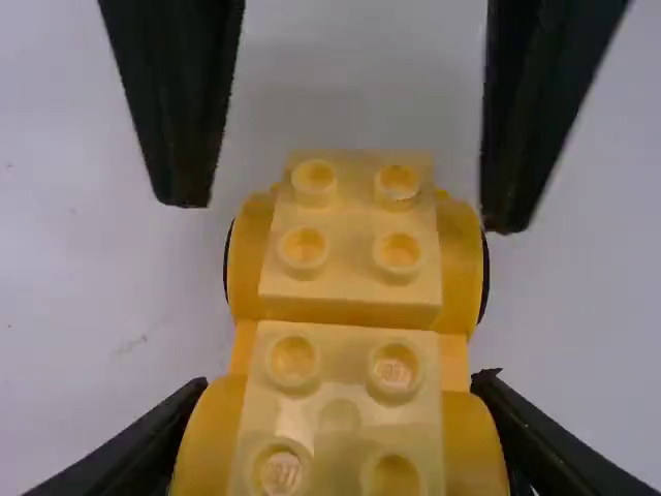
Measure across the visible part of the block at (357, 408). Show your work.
Physical size ≈ 3.2 cm
Edge pixels: (243, 408), (440, 408)
Size in the image = 440 − 243 = 197 px
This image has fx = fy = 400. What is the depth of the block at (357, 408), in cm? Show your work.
Distance from the camera = focal length × physical size ÷ size in the image = 400 × 3.2 ÷ 197 = 6.5 cm
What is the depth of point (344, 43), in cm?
17.5
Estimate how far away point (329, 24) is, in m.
0.18
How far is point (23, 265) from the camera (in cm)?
12.3
